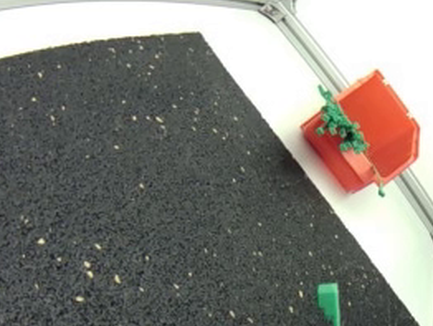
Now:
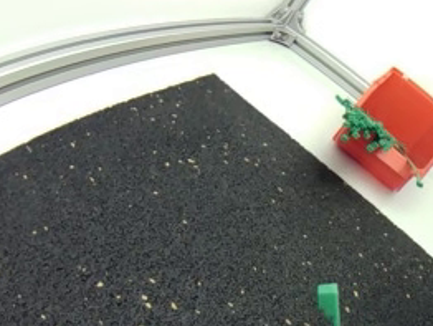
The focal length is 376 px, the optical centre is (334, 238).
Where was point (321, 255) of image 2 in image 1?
[272, 247]
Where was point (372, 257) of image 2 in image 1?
[321, 258]
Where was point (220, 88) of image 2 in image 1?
[202, 49]
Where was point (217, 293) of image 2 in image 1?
[164, 272]
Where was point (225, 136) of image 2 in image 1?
[198, 101]
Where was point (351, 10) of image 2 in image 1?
[348, 3]
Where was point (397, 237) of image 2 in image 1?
[347, 241]
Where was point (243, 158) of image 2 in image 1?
[212, 128]
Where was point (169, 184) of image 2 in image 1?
[132, 140]
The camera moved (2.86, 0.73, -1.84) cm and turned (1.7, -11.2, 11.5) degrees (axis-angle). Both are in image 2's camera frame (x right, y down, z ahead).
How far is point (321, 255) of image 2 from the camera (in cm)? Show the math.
Match in image 1: (272, 247)
Lens distortion: small
With the camera's turn undone = (272, 247) rotated by (-1.7, 11.2, -11.5) degrees = (350, 263)
Disparity in x = 350 − 321 = 29 px
Pixels from centre = 350 − 334 = 16 px
Depth = (focal length × move right − pixels from centre × move ahead) ÷ disparity = (376 × 2.86 − 16 × (-1.84)) ÷ 29 = (1075.36 − (-29.44)) ÷ 29 = 1104.8 ÷ 29 = 38.1 cm
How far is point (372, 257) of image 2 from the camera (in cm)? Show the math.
Match in image 1: (321, 258)
Lens distortion: small
With the camera's turn undone = (321, 258) rotated by (-1.7, 11.2, -11.5) degrees = (400, 264)
Disparity in x = 400 − 372 = 28 px
Pixels from centre = 400 − 334 = 66 px
Depth = (focal length × move right − pixels from centre × move ahead) ÷ disparity = (376 × 2.86 − 66 × (-1.84)) ÷ 28 = (1075.36 − (-121.44)) ÷ 28 = 1196.8 ÷ 28 = 42.7 cm
